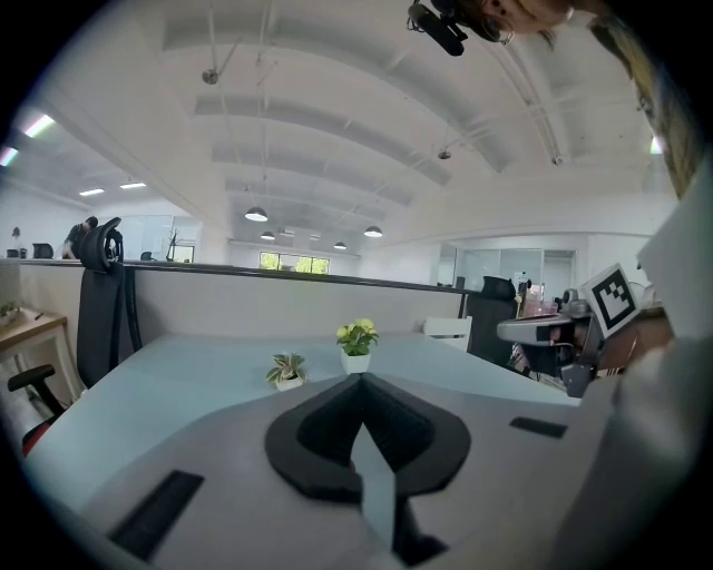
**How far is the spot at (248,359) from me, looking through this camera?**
1.4 feet

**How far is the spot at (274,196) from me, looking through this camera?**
14.6 feet

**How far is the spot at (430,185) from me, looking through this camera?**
12.8 feet

